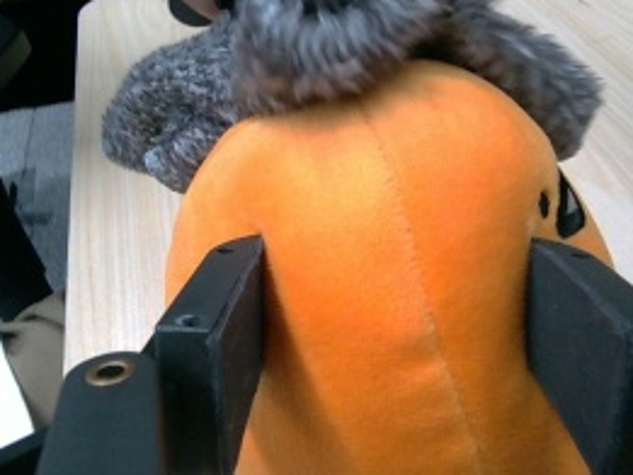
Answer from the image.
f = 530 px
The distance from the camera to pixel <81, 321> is 24.9 cm.
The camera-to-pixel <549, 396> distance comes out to 8.3 cm.
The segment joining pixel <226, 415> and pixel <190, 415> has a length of 0.5 cm.
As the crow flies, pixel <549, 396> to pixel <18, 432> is 29.8 cm.
